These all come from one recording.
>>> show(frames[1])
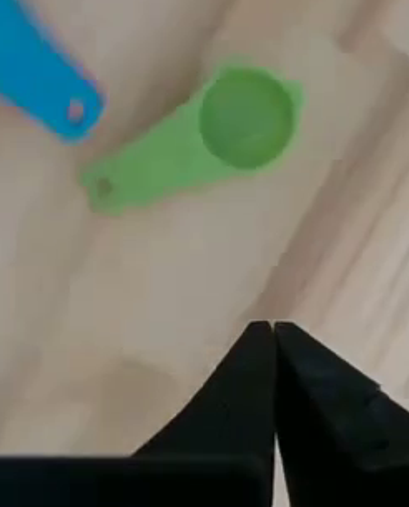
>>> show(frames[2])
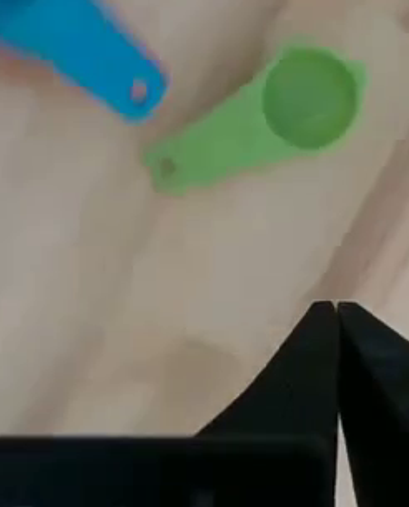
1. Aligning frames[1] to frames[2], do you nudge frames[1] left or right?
Right.
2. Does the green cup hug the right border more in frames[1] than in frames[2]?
No.
